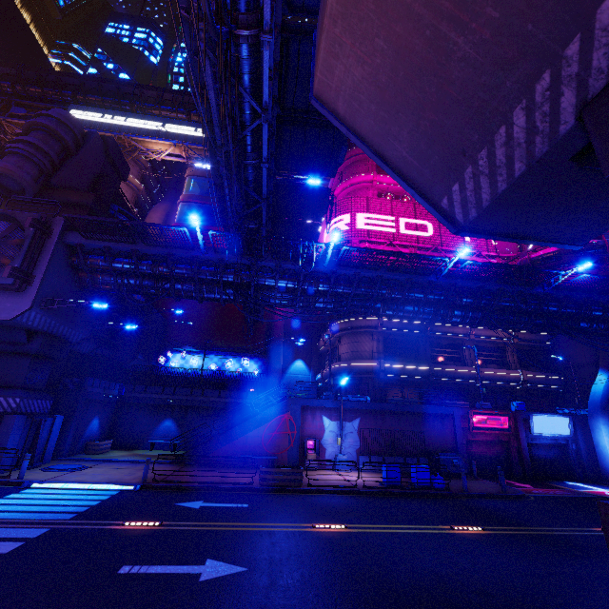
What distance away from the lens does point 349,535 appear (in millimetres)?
9938

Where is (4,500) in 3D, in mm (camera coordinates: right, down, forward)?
(-11492, 7485, 11656)

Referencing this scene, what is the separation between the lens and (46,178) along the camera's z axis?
874 inches

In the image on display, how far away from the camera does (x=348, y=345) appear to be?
32.4m

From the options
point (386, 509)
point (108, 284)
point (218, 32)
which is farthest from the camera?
point (108, 284)

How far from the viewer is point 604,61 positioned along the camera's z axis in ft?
12.3

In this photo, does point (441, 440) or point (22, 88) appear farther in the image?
point (22, 88)

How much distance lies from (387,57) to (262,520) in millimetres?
13765

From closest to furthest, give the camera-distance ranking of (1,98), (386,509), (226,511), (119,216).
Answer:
(226,511) < (386,509) < (119,216) < (1,98)

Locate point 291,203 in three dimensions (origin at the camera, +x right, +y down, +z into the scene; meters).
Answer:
(-1.01, -7.96, 23.91)

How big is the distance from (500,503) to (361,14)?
1988cm

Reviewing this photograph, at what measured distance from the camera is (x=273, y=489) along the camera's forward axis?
49.1 feet

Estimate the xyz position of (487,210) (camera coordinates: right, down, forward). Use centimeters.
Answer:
(368, -189, 612)

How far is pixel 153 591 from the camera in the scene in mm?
6309

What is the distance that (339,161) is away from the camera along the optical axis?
1975 cm

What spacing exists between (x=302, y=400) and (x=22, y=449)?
1624 cm

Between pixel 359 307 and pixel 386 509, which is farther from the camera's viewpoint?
pixel 359 307

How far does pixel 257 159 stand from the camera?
13750 mm

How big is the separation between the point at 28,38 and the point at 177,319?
83.7 metres

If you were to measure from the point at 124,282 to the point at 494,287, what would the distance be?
24.2 m

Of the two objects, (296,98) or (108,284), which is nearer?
(296,98)

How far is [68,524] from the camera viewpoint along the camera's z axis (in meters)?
9.58

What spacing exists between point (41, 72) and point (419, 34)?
60.5m
